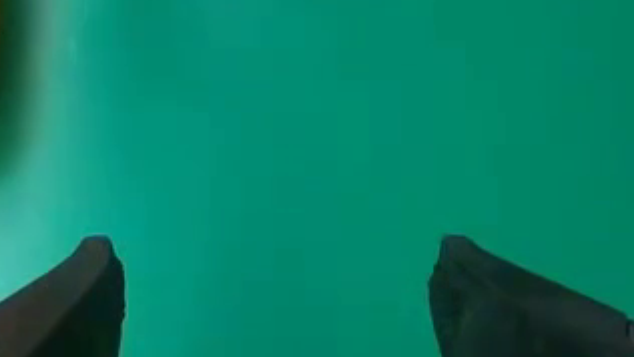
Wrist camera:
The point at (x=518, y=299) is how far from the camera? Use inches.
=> 3
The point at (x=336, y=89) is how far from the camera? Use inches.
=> 15
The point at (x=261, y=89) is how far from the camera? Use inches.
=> 14
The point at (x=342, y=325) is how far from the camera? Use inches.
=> 14
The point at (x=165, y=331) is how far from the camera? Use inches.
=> 12
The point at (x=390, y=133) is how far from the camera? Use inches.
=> 15
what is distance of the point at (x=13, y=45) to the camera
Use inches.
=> 13
